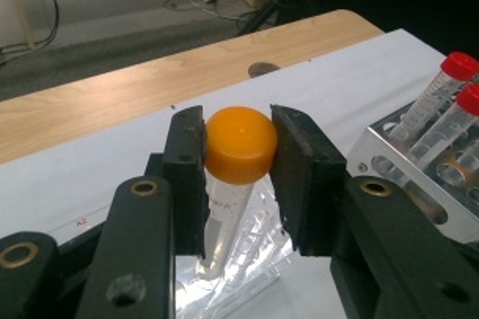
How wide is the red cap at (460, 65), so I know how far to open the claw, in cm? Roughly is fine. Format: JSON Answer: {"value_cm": 2}
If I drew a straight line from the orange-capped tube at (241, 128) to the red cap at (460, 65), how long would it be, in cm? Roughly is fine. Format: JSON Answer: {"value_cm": 22}
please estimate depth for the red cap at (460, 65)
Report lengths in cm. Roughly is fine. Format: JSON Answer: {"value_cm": 23}
